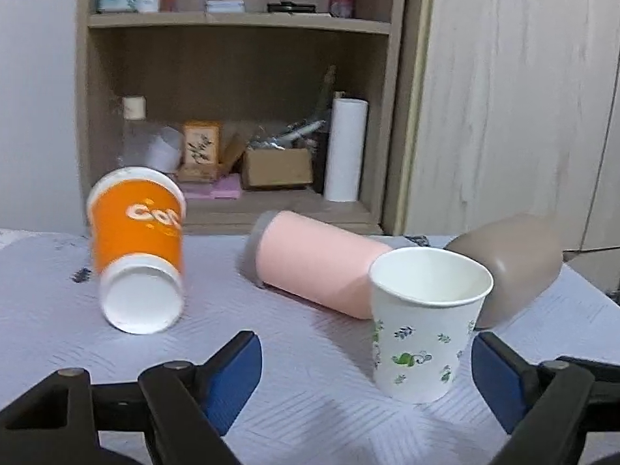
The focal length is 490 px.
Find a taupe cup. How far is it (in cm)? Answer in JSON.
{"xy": [512, 263], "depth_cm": 34.4}
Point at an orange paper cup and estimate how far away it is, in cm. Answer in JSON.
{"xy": [139, 249], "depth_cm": 29.9}
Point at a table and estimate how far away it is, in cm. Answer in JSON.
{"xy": [30, 321], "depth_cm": 29.1}
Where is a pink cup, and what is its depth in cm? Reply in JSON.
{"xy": [320, 269], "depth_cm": 34.9}
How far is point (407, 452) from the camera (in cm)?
24.2
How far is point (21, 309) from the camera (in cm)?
30.2
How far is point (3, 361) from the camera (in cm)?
24.6
